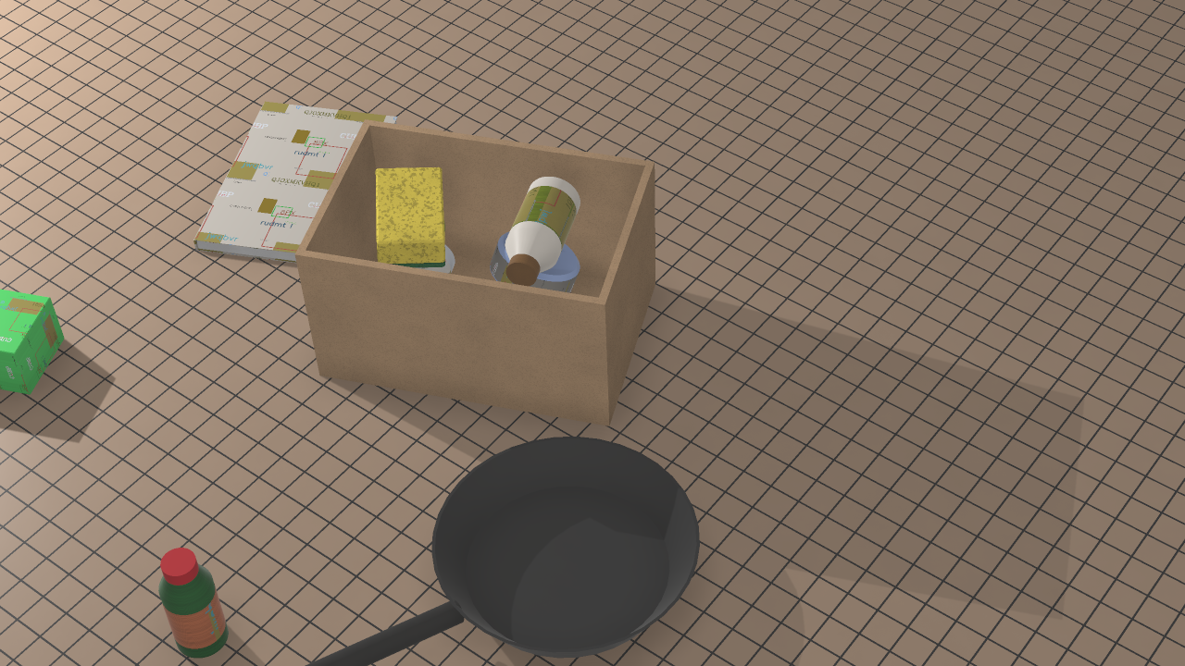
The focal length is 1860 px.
The distance between the lens and the surface at (x=553, y=567) is 1.69 metres.
The distance between the lens and the book at (x=280, y=180) is 2.04 metres.
The distance between the lens and the surface at (x=1142, y=420) is 1.79 metres.
The distance between the lens and the surface at (x=653, y=253) is 1.89 metres.
The distance between the lens and the pan at (x=554, y=551) is 1.70 metres.
The distance between the lens and the surface at (x=185, y=97) is 2.17 metres.
As the crow flies, the bottle at (x=541, y=228) to the pan at (x=554, y=551) is 0.30 metres.
